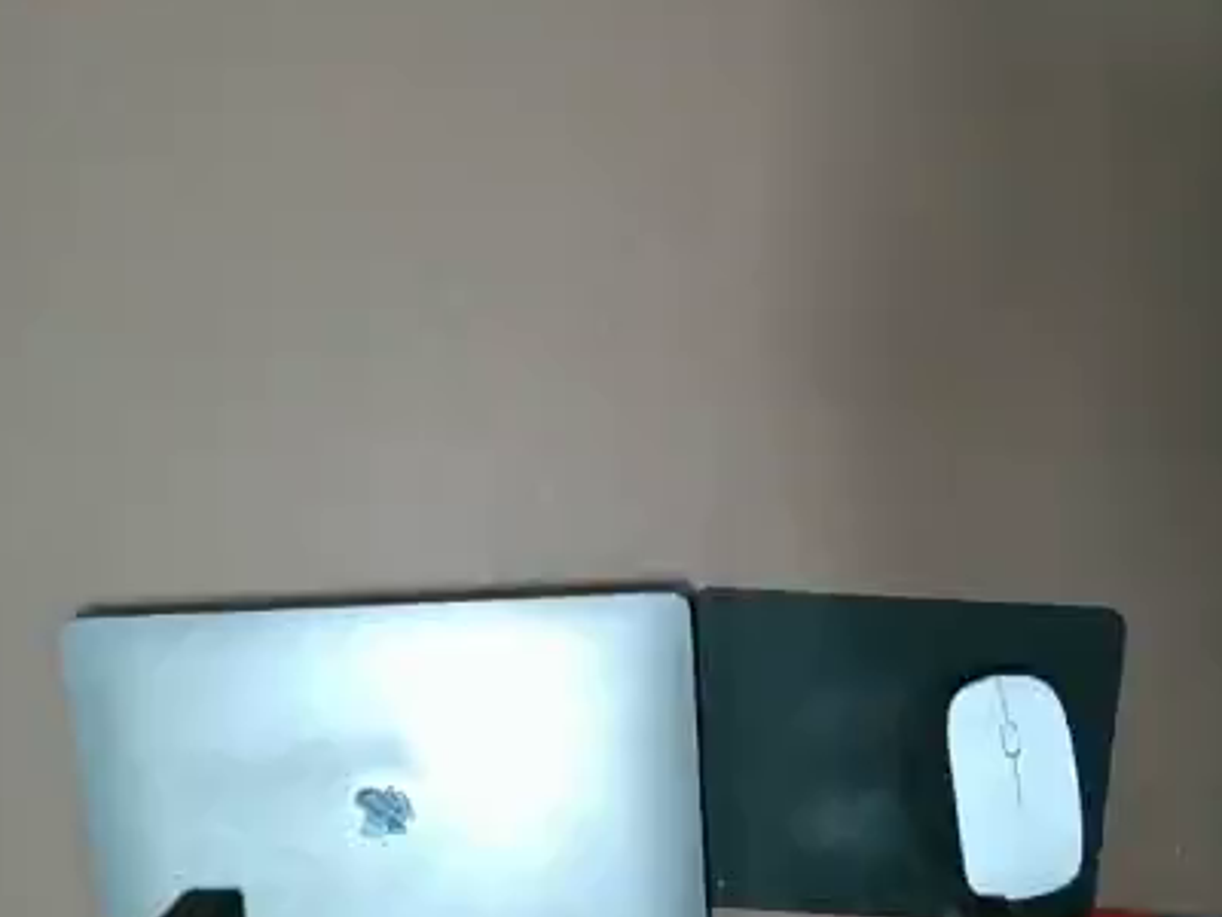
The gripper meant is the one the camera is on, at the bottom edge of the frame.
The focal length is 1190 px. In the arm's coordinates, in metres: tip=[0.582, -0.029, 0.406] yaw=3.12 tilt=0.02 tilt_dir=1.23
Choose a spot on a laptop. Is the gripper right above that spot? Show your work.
Laptop: pixel (441, 793)
Spot straight below the gripper: (670, 502)
Gap right in the picture ≈ -0.113 m
Gap up in the picture ≈ -0.140 m
Picture right, in the arm's axes = (cos(yaw), sin(yaw)) = (cos(3.12), sin(3.12)) = (-1.000, 0.022)
Picture up, in the arm's axes = (-sin(yaw), cos(yaw)) = (-0.022, -1.000)
Move = gap right × picture right + gap up × picture up = -0.113 × (-1.000, 0.022) + (-0.140) × (-0.022, -1.000) = (0.116, 0.138) m
Goal = tip + move = (0.582, -0.029) + (0.116, 0.138) = (0.698, 0.109) m
Distance to move = √(0.116² + 0.138²) = 0.180 m
Lined up (within 0.02 m)? 0.180 ≥ 0.02, so no
